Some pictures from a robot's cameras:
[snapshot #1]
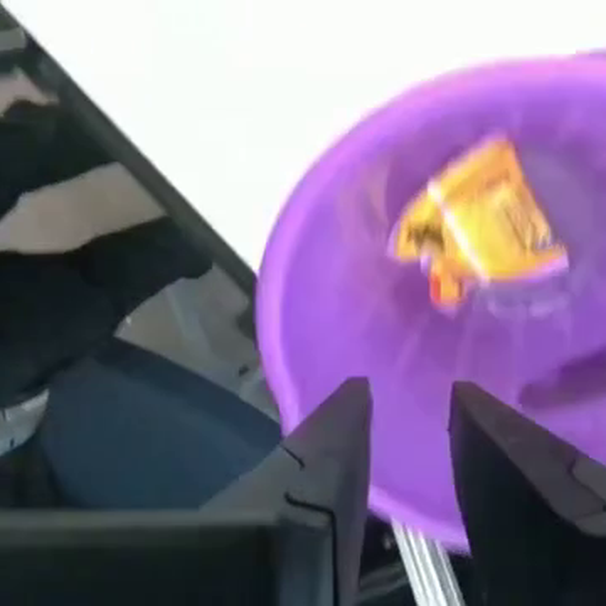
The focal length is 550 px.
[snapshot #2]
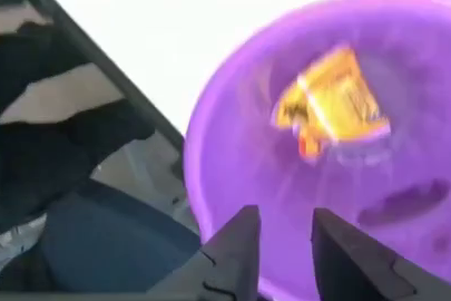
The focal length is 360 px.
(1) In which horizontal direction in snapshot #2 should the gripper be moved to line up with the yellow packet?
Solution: Right
